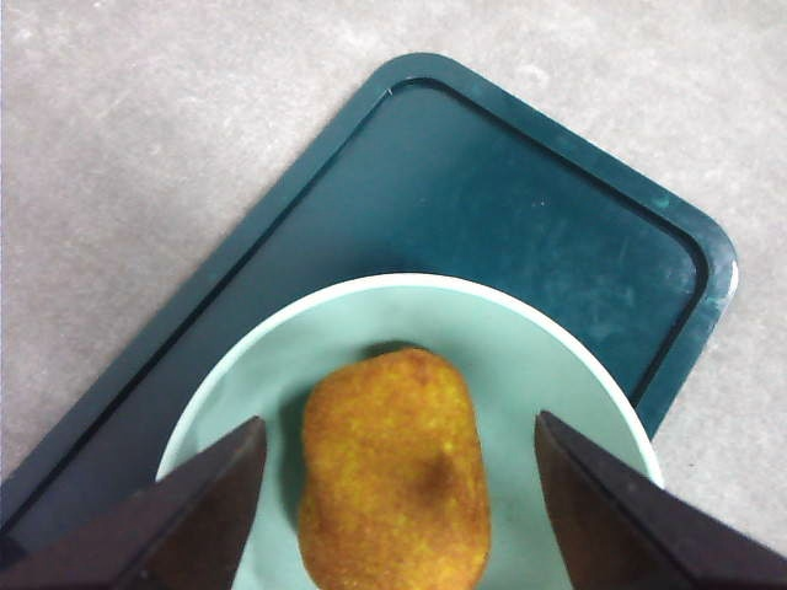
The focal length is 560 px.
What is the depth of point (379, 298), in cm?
15.2
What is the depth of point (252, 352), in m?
0.144
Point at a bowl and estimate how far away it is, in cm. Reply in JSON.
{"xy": [523, 365], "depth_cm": 16.1}
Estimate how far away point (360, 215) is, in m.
0.218
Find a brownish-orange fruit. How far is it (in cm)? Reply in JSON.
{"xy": [395, 503], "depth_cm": 14.2}
